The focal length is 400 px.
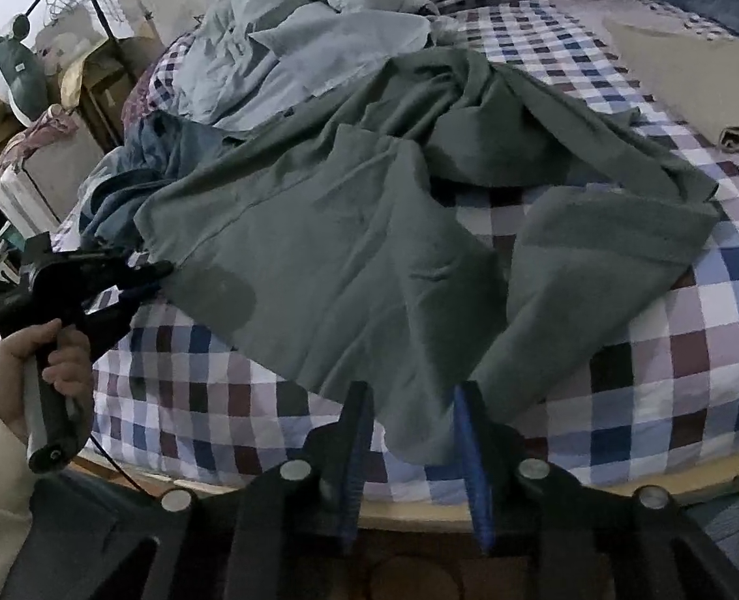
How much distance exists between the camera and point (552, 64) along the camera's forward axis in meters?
0.440

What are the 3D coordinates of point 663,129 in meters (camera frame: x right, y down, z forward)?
(0.259, -0.154, 0.265)

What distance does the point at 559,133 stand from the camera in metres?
0.229

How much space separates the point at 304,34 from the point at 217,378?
576 millimetres

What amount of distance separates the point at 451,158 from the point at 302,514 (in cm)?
23.6

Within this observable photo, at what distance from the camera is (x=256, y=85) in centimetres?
64.6

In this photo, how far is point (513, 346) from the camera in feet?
0.590

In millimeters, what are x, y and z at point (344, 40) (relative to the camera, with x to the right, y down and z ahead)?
(-53, -423, 558)

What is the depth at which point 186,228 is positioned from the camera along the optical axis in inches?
14.52

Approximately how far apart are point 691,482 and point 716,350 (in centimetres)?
9.0

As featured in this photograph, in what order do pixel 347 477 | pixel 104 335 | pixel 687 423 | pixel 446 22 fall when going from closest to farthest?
1. pixel 347 477
2. pixel 687 423
3. pixel 104 335
4. pixel 446 22

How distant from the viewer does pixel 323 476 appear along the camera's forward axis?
3.05 inches

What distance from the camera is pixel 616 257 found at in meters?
0.188

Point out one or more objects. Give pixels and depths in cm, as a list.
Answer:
- light blue garment (303, 34): 56.8 cm
- checked bed sheet (681, 359): 16.9 cm
- grey-green garment (355, 203): 29.0 cm

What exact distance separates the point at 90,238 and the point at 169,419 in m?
0.296

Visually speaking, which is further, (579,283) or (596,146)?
(596,146)

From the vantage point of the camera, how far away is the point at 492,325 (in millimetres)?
214

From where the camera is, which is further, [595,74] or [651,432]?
[595,74]
